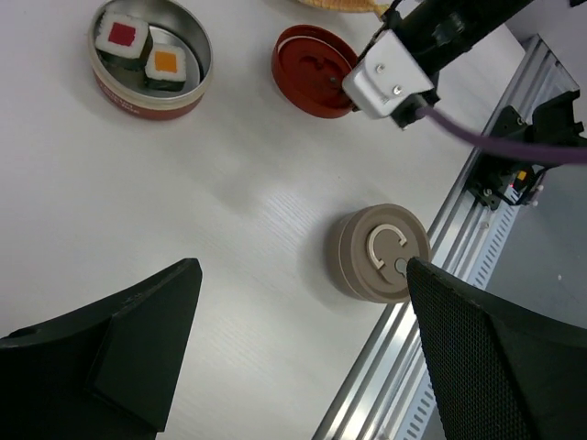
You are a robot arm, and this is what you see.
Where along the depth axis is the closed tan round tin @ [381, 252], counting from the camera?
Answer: The camera is 0.404 metres from the closed tan round tin @ [381, 252].
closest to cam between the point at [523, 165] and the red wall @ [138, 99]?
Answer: Looks like the red wall @ [138, 99].
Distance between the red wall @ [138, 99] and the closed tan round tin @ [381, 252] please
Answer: I'd say 0.294 metres.
